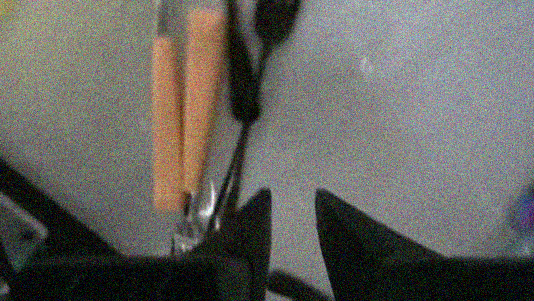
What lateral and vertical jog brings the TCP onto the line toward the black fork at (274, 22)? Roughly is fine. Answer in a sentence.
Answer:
Shift 8 millimeters left and 73 millimeters up.
